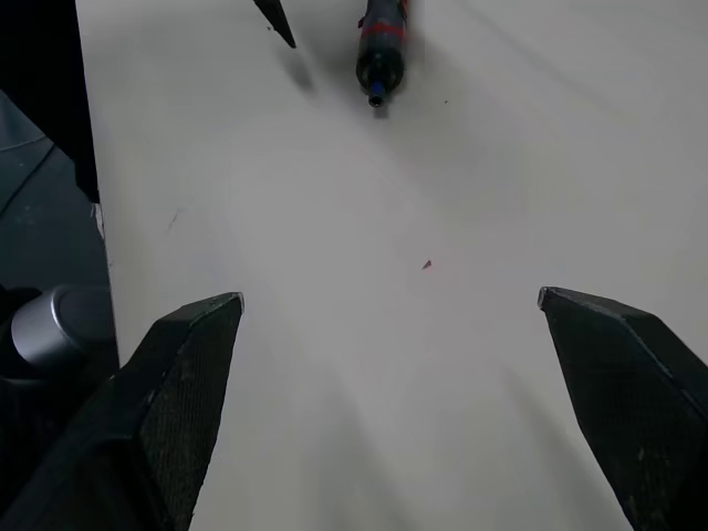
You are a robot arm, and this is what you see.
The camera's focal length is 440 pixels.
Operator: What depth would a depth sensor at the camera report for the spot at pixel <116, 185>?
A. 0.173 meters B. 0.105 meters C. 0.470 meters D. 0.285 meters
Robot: D.
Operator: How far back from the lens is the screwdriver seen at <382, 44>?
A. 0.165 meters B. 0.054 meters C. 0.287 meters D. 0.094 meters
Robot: C.
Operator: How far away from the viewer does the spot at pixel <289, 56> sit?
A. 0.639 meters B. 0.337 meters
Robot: B.
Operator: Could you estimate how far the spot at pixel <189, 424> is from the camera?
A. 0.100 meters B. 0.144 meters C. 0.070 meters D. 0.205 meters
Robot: C.
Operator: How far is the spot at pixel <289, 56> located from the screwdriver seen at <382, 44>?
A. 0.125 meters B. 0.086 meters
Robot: B.
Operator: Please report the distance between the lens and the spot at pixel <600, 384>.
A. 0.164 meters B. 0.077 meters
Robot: B.
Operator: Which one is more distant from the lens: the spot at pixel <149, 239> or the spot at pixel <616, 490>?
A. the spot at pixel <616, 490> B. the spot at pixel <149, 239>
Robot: B.
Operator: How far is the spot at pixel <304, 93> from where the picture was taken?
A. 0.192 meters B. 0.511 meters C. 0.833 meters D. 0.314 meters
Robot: D.
